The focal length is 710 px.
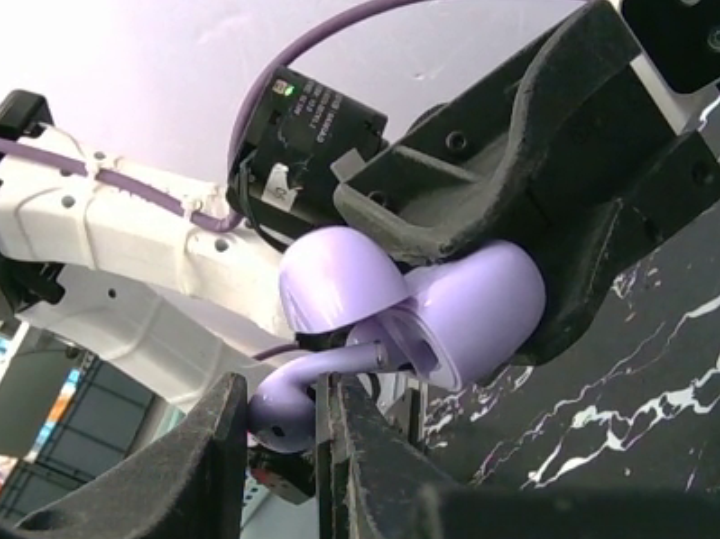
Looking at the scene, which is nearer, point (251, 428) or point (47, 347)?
point (251, 428)

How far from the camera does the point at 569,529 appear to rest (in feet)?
0.109

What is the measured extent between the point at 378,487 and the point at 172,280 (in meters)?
0.310

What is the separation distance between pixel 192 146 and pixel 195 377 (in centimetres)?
36.6

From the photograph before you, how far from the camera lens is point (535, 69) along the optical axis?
20.0cm

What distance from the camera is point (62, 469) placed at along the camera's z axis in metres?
2.455

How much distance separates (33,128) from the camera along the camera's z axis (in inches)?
15.25

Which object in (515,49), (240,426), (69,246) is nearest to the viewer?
(240,426)

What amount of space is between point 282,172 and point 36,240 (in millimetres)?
166

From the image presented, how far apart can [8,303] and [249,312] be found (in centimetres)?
15.7

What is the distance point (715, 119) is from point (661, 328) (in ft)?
0.453

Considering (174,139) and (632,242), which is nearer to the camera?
(632,242)

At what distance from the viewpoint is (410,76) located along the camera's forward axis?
2.294ft

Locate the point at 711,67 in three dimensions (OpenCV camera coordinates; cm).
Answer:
(11.5, -6.6, 24.1)

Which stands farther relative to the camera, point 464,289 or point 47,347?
point 47,347

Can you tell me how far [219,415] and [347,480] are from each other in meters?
0.028

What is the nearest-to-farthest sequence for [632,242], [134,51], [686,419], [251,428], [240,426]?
[240,426] < [251,428] < [632,242] < [686,419] < [134,51]

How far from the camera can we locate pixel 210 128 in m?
0.772

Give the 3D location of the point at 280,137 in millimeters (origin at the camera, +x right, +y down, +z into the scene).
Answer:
(-33, -53, 289)

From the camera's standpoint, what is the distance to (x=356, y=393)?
12.5 centimetres

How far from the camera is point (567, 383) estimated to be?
44.2 centimetres

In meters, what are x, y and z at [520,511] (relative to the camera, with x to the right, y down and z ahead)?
(0.008, 0.012, 0.034)

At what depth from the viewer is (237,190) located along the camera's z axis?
1.004 ft
